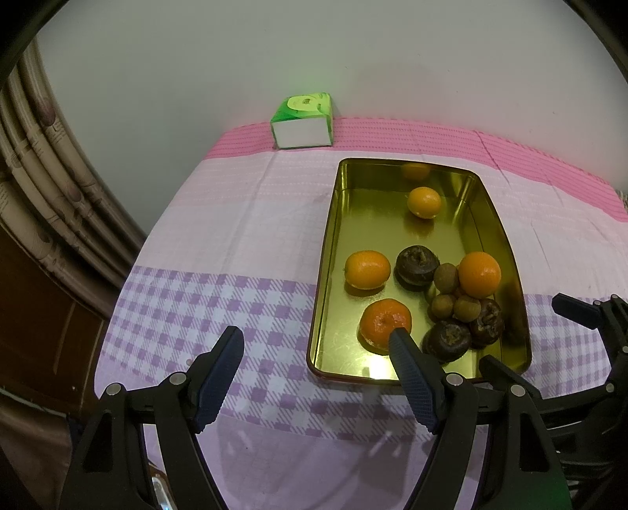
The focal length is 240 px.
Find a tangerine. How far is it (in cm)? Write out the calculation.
Location: (382, 316)
Opposite edges: (363, 339), (405, 306)
Span in the image = sqrt((405 - 363)^2 + (339 - 306)^2) = 53 px
True span ≈ 4.1 cm
Distance = focal length * true span / span in the image = 240 * 4.1 / 53 = 18.6 cm
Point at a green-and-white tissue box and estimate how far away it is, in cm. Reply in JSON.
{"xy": [304, 121], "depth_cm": 33.8}
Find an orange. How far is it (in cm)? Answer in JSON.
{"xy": [478, 270], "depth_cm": 15.3}
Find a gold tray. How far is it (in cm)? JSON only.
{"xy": [369, 215], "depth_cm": 27.3}
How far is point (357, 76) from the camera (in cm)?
35.5
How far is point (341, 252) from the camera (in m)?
0.248
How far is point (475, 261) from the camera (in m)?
0.157
